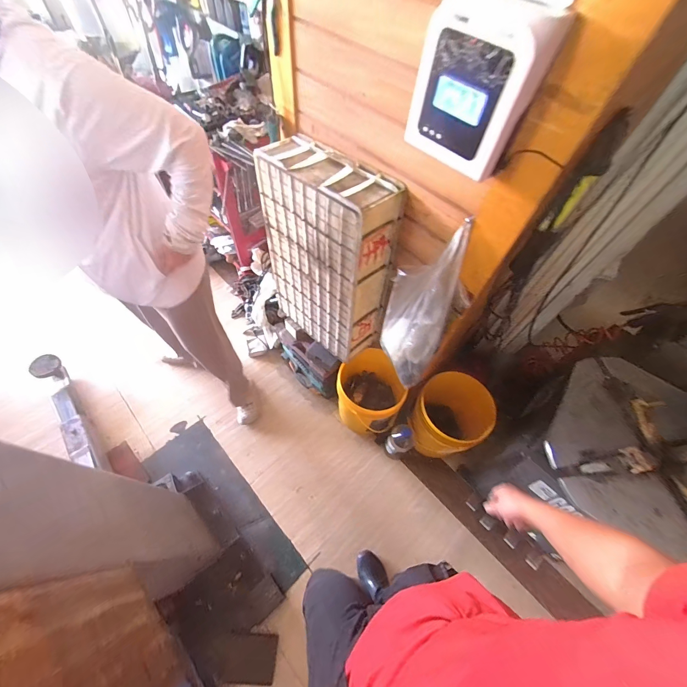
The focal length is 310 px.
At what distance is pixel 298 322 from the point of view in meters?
1.306

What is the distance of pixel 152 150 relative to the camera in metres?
0.625

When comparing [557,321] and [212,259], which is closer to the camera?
[557,321]

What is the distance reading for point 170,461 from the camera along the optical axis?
51.52 inches

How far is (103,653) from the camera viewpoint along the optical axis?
353 mm

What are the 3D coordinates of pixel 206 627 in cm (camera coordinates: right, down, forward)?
(-43.3, 89.7, 97.7)

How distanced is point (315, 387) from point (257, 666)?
954mm

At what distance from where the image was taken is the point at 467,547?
1207 mm

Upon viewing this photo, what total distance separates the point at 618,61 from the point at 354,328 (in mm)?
823

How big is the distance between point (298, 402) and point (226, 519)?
21.56 inches

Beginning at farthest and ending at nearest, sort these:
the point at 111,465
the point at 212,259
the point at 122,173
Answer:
1. the point at 212,259
2. the point at 111,465
3. the point at 122,173

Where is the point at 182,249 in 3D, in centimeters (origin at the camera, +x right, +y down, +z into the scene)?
(-38.9, -22.7, 74.5)

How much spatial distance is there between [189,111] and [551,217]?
145.2 centimetres

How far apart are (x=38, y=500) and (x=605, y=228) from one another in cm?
135.0

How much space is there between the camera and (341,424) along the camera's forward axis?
1448 mm

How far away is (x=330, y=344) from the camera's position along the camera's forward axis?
1.222 meters

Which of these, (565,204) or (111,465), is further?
(111,465)

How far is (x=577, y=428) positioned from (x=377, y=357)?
75.1cm

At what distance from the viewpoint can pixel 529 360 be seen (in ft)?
4.794

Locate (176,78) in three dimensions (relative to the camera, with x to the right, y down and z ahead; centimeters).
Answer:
(-100.2, -158.4, 185.0)

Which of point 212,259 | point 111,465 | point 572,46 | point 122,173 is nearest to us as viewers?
point 572,46

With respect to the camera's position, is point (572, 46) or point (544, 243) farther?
point (544, 243)

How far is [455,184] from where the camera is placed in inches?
25.98
